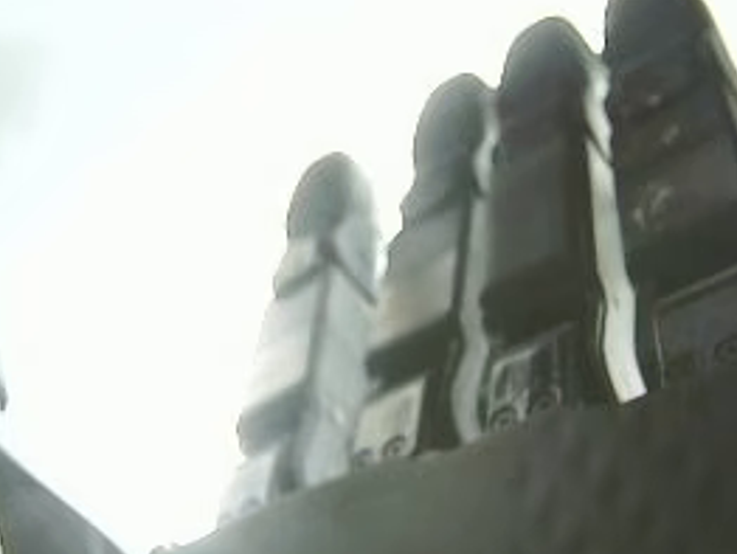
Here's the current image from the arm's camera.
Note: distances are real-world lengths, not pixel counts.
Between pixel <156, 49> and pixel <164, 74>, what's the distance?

About 1.5 cm.

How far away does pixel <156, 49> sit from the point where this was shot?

About 54.1 cm.

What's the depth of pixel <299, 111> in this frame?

About 52.8 cm.

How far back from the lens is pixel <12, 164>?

About 61.9 cm.

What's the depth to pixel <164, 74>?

About 54.7 cm.

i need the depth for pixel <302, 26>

About 50.3 cm.

